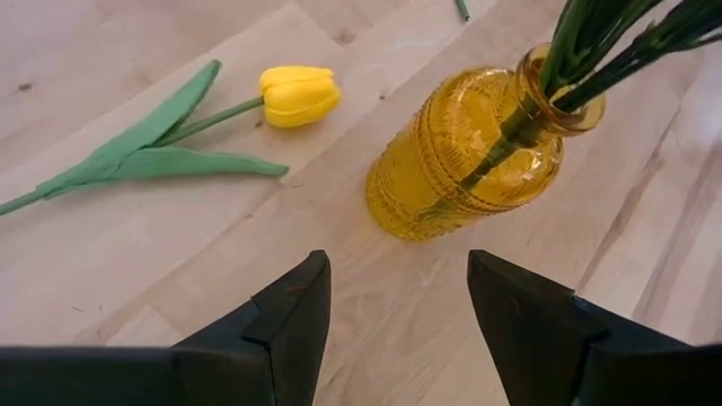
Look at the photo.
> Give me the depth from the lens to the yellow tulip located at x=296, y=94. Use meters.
Around 0.199 m.
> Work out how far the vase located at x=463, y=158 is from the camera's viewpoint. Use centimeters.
Approximately 14.4 cm.
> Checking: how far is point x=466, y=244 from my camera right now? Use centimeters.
About 23.7 cm.
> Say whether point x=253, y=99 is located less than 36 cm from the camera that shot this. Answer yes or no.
yes
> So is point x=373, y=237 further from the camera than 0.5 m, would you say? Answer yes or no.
no
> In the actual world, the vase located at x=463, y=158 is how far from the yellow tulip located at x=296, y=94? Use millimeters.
That's roughly 103 mm.
